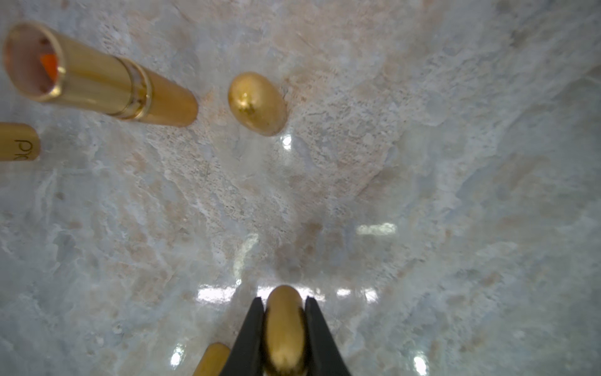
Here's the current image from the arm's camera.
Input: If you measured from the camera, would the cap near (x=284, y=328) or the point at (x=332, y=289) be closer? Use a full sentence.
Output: When the cap near (x=284, y=328) and the point at (x=332, y=289) are compared by distance to the camera, the closer is the cap near (x=284, y=328).
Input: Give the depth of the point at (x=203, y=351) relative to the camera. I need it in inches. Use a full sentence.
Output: The z-distance from the camera to the point at (x=203, y=351) is 5.1 in.
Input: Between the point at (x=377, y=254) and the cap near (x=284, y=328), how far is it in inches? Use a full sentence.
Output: distance from the cap near (x=284, y=328) to the point at (x=377, y=254) is roughly 2.4 in
